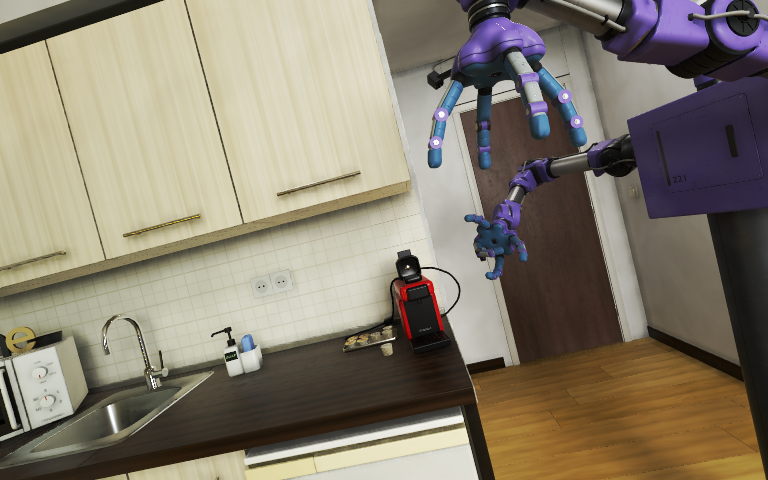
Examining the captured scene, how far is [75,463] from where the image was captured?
870 mm

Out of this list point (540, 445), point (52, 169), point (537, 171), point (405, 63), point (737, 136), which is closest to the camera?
point (737, 136)

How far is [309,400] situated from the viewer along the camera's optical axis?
89.3 cm

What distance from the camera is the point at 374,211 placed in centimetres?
137.4

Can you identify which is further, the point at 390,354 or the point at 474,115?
the point at 474,115

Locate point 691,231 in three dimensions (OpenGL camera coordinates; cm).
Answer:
(176.2, 4.9, -201.6)

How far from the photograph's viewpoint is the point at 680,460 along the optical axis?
1513 millimetres

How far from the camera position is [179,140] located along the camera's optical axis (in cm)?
106.3

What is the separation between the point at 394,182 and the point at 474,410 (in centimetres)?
61.9

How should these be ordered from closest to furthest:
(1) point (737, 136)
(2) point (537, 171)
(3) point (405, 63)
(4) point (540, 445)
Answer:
(1) point (737, 136), (2) point (537, 171), (4) point (540, 445), (3) point (405, 63)

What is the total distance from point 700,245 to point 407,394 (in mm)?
2114

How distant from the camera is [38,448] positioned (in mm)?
1060

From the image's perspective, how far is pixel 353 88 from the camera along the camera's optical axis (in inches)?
39.96

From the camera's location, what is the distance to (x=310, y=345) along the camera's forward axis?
139.5cm

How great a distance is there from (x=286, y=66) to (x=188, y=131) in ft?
1.164

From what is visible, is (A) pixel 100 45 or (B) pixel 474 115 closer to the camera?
(A) pixel 100 45

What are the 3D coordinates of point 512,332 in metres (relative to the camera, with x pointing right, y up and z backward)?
(1.000, -0.720, -2.739)

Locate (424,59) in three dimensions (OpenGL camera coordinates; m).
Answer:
(0.299, 1.335, -2.602)

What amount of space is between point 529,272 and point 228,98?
7.844 feet

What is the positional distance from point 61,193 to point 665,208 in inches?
71.00

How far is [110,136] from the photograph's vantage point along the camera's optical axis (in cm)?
108.0

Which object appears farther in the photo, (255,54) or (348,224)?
(348,224)

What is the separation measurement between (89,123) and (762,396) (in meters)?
2.037
